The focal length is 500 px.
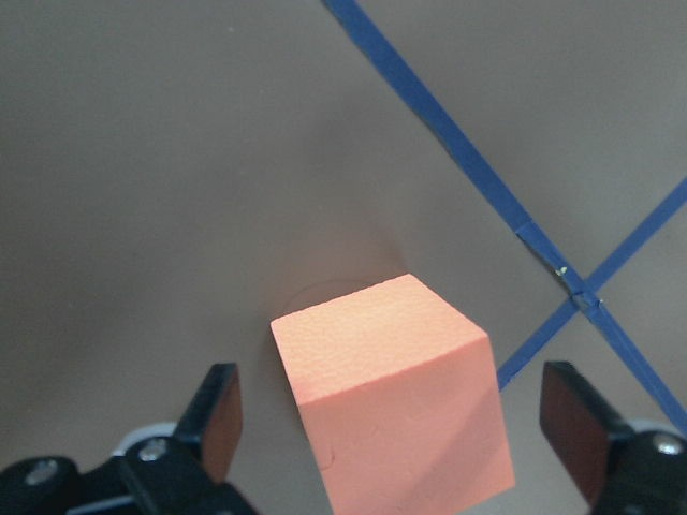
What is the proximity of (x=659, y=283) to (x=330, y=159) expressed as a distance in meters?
0.179

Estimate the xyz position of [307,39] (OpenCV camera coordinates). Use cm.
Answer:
(-1.5, -7.5, 17.3)

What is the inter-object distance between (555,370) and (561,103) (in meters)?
0.121

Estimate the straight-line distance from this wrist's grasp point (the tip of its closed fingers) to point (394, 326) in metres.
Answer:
0.018

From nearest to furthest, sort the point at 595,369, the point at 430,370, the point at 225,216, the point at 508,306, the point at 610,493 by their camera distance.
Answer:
the point at 610,493 → the point at 430,370 → the point at 225,216 → the point at 508,306 → the point at 595,369

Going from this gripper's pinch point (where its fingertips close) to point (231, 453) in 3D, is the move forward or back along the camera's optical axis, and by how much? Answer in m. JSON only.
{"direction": "back", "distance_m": 0.022}

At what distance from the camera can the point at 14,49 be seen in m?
0.151

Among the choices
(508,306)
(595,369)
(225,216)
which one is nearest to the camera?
(225,216)

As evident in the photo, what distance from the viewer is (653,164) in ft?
0.747

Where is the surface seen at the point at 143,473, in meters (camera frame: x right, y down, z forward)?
(-0.039, 0.041, 0.094)

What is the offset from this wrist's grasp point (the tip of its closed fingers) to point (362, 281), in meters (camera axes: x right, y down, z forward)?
(-0.007, -0.028, 0.043)

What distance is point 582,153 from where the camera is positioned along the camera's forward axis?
21.6 cm

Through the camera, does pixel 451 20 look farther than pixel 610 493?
Yes

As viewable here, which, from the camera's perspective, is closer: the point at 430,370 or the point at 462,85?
the point at 430,370

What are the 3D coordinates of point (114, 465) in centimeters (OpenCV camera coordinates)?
(-4.7, 4.1, 9.8)

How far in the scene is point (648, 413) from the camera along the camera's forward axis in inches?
10.63

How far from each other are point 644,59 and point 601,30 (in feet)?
0.085

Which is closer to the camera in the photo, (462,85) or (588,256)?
(462,85)

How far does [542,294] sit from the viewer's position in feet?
0.751

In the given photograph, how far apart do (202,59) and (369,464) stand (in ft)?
0.458

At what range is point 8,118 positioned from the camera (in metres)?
0.155

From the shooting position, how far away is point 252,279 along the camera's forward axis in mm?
190

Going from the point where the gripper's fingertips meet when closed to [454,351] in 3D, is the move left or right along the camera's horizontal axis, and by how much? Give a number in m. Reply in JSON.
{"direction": "right", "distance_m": 0.019}

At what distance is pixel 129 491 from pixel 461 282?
15.6 cm

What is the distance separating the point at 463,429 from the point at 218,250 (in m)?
0.104

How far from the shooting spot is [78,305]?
17.5 centimetres

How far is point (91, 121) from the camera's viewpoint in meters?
0.161
